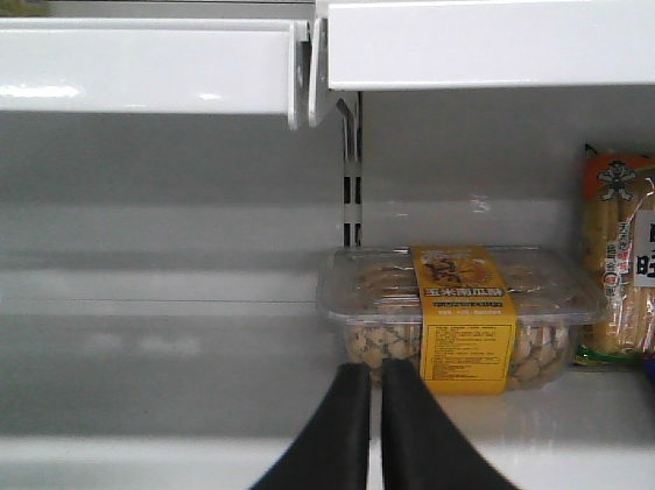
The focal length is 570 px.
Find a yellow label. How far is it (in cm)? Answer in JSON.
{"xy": [459, 313], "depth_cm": 45.2}
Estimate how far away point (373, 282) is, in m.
0.510
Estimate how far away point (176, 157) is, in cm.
56.3
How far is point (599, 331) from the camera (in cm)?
53.6
